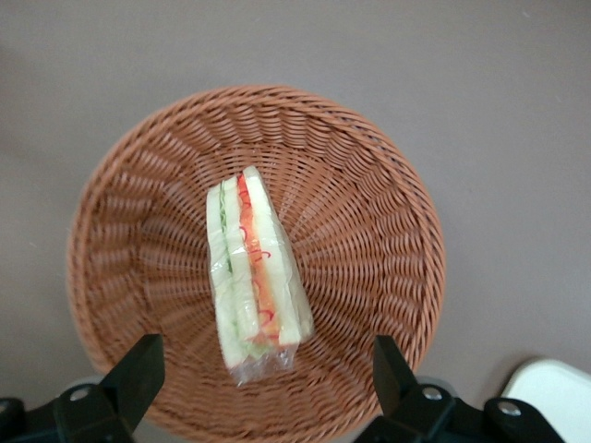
Estimate the camera's range to point <285, 223>.
[A] 486 mm [B] 205 mm [C] 315 mm [D] 133 mm
Answer: [C] 315 mm
Looking at this photo, what's the depth of point <255, 113>?
[A] 274 mm [B] 151 mm
Answer: [A] 274 mm
Point <551, 326> — depth?
[A] 213 mm [B] 345 mm [C] 561 mm
Answer: [B] 345 mm
Depth reading at point <294, 135>?
[A] 609 mm [B] 292 mm [C] 1270 mm
Answer: [B] 292 mm
Could you work out the distance between point <551, 326> and point <447, 56>?
[A] 553 mm [B] 274 mm
Answer: [B] 274 mm
